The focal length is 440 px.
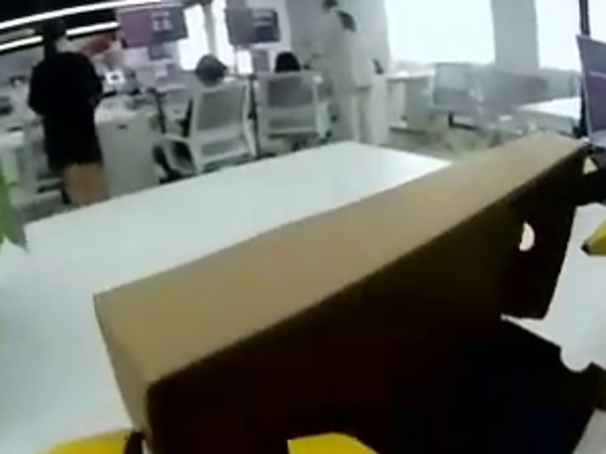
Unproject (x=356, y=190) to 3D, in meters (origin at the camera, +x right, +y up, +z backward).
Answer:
(0.117, 0.080, -0.938)

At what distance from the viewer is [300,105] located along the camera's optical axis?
3.399 metres

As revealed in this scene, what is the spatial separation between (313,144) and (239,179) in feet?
8.814

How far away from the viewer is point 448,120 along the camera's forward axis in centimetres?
469.3

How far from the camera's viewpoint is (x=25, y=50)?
5.021 m

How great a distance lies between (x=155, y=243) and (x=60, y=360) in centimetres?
32.8

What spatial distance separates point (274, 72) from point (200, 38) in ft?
10.622

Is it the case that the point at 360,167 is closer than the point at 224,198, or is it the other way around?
the point at 224,198

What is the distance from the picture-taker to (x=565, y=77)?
12.288 ft

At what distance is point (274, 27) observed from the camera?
3.845m

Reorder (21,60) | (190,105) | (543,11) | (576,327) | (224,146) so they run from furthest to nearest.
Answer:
(21,60)
(543,11)
(224,146)
(190,105)
(576,327)

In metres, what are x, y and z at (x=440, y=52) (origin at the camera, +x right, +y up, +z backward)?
(1.828, 2.170, -5.022)

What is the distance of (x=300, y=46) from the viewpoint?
21.602ft

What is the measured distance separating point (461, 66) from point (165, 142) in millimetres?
3408

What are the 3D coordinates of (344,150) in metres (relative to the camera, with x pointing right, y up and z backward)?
(0.128, 0.227, -1.295)

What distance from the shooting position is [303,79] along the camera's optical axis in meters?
3.300

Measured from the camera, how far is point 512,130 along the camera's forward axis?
247.7cm

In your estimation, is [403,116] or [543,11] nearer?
[543,11]

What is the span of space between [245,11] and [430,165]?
10.504 ft

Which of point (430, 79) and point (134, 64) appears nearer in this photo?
point (134, 64)

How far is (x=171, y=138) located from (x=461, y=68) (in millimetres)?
3394

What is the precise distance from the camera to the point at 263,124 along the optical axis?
11.316ft

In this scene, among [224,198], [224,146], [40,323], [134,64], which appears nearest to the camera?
[40,323]
